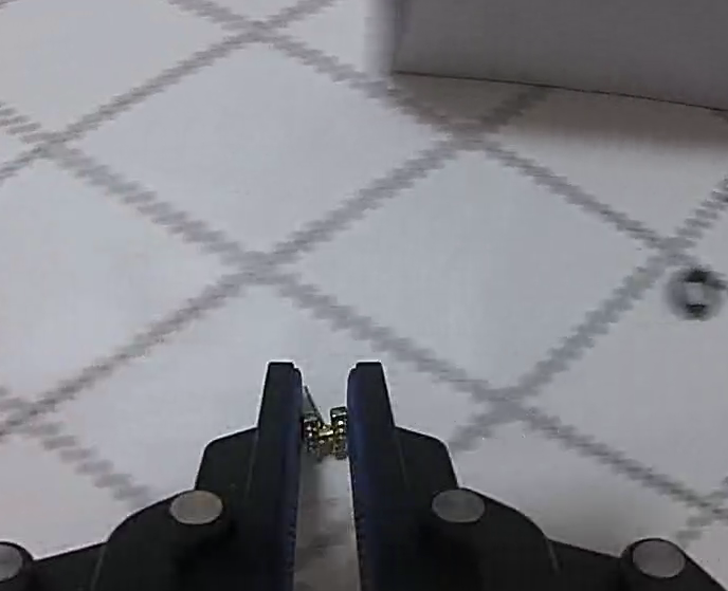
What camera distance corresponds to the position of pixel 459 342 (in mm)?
148

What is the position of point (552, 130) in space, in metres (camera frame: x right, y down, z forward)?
(0.052, -0.044, 0.168)

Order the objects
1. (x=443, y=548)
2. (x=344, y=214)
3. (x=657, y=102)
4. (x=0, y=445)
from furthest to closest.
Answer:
(x=657, y=102)
(x=344, y=214)
(x=0, y=445)
(x=443, y=548)

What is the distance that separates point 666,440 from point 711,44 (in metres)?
0.103

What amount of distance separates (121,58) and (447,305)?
10.7 cm

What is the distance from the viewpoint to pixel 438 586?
7.0 cm

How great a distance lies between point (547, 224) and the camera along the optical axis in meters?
0.159

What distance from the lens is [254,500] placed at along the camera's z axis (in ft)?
0.266

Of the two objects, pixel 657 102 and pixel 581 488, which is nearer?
pixel 581 488

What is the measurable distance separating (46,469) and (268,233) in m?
0.075

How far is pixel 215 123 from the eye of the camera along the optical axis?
156 mm

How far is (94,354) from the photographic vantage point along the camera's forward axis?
13.6cm

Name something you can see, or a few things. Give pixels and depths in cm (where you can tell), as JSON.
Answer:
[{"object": "black ring", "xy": [694, 290]}, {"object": "table", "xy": [18, 233], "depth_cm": 14.1}, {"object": "white cardboard box", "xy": [642, 20], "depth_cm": 14.0}, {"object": "small gold earring", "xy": [327, 429], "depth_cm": 13.6}]

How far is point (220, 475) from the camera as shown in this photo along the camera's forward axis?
0.087m

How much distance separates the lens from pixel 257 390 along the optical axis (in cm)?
13.9

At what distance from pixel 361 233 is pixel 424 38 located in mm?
51

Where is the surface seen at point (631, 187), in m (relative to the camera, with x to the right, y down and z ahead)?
(0.074, -0.028, 0.166)

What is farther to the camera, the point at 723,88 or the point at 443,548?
the point at 723,88
